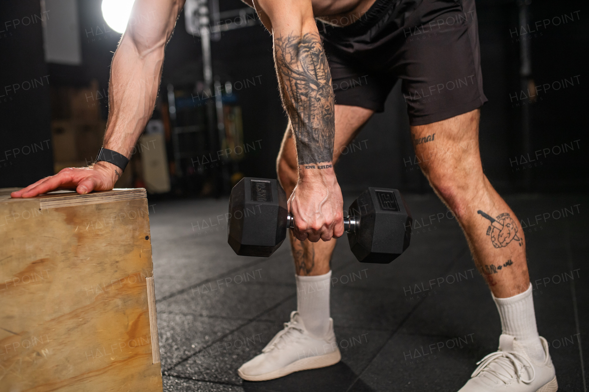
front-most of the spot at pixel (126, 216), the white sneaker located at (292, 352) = spot at pixel (126, 216)
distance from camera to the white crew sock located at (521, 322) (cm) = 129
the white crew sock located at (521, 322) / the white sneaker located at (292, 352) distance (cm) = 49
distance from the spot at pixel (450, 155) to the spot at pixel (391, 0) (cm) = 34
